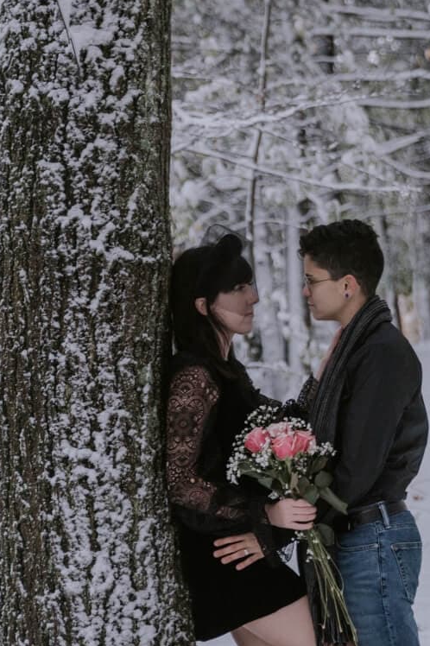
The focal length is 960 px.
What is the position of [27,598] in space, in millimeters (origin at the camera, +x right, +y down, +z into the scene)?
(-541, 797, 2811)

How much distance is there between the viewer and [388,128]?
1365 centimetres

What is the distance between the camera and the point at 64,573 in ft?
9.14

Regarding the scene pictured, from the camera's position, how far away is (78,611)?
9.13ft

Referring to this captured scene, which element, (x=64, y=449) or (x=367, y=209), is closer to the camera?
(x=64, y=449)

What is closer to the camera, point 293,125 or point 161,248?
point 161,248

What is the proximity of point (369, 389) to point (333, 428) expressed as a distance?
0.59 ft

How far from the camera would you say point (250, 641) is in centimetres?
319

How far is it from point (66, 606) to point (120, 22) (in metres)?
1.71

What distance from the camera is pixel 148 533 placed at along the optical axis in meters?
2.86

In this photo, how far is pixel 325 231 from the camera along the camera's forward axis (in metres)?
3.12

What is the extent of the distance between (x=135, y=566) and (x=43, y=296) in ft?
2.72

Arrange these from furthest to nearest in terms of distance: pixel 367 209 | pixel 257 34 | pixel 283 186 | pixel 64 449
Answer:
pixel 367 209
pixel 257 34
pixel 283 186
pixel 64 449

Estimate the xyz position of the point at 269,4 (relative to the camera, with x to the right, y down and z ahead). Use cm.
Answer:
(38, -221, 669)

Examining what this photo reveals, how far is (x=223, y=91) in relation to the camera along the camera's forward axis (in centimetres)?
769

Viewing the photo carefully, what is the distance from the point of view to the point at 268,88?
6.81 metres

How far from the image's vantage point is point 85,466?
9.17 feet

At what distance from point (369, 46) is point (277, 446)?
1217 cm

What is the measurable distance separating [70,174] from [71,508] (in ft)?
3.16

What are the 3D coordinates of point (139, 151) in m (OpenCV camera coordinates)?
(-0.22, -0.51, 2.89)

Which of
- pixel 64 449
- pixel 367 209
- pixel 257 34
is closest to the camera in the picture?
pixel 64 449

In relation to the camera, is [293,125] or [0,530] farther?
[293,125]

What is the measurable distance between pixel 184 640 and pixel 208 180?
5.71 meters
